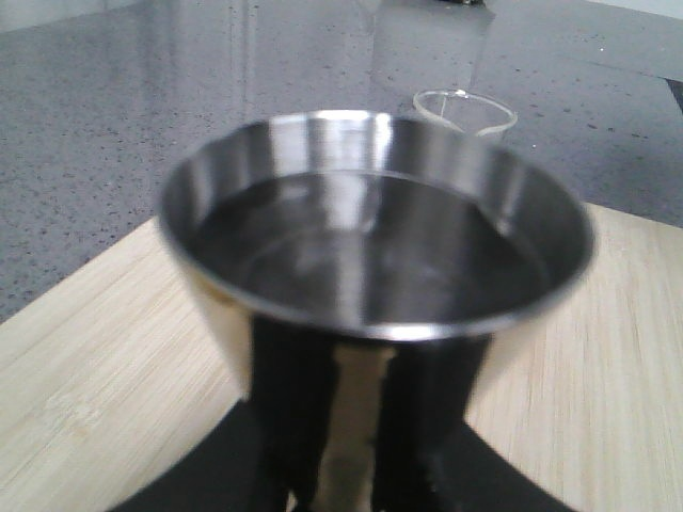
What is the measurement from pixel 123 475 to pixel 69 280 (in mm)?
89

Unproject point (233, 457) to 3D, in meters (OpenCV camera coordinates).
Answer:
(-0.014, 0.029, 0.069)

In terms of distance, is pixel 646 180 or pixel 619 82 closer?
pixel 646 180

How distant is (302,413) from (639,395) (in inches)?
7.14

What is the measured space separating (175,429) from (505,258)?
0.12 metres

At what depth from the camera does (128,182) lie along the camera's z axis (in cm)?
30.7

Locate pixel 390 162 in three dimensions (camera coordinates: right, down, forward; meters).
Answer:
(0.010, -0.016, 0.113)

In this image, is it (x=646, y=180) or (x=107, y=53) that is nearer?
(x=646, y=180)

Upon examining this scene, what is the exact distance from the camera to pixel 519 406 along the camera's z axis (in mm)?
187

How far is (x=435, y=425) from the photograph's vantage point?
0.07 metres

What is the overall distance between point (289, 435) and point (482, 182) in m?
0.06

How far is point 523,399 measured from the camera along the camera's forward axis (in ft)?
0.62

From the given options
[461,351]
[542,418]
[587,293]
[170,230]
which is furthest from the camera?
[587,293]

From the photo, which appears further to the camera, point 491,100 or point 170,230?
point 491,100

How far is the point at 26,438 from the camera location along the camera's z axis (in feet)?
0.50

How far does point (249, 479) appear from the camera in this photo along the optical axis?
0.07m

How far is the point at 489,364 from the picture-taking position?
6.4 cm

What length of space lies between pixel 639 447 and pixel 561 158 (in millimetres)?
286

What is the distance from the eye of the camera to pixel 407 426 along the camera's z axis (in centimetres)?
6.5

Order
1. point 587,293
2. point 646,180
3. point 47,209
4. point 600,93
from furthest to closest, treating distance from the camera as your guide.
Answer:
point 600,93 > point 646,180 > point 47,209 > point 587,293

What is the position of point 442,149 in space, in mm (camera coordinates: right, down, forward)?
(21, -18, 109)

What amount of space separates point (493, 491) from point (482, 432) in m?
0.12

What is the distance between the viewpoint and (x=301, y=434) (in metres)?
0.07
